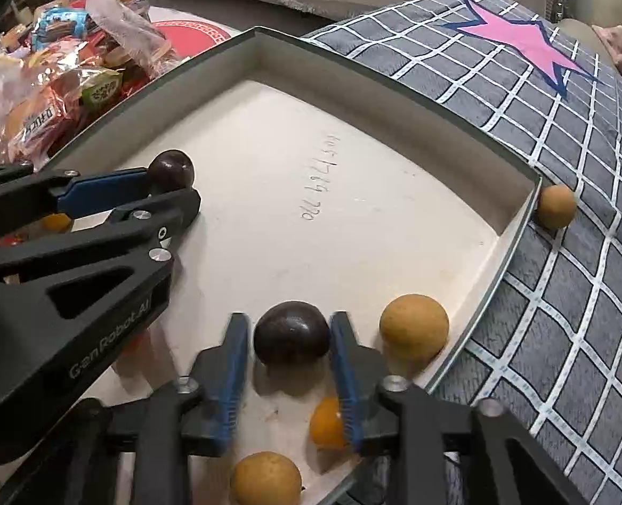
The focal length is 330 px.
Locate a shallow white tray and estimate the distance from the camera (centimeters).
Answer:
(402, 128), 17.1 centimeters

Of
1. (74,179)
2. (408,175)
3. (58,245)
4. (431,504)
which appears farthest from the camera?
(408,175)

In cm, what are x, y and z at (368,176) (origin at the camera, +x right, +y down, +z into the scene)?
(3.0, -4.0, 16.8)

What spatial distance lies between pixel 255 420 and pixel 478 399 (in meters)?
0.095

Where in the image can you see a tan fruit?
(557, 206)

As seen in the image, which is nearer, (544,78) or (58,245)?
(58,245)

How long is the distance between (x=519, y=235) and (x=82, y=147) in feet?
0.750

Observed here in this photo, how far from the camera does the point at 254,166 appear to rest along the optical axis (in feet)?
0.563

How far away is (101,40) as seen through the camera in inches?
20.69

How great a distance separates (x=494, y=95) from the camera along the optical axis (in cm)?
21.2

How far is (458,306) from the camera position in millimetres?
136

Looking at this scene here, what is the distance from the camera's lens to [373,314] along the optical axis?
13.7cm

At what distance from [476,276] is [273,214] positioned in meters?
0.104

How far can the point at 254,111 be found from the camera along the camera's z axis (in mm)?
192

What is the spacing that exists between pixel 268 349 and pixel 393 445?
5.9 centimetres

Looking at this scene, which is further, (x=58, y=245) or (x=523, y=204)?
(x=523, y=204)

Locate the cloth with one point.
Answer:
[589,197]

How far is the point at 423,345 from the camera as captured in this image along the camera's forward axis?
0.368ft

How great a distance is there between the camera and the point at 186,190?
14.2 cm

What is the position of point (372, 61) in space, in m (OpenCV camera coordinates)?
(0.051, -0.148, 0.223)

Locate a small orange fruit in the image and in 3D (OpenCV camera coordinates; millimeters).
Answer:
(328,421), at (7, 58, 103)
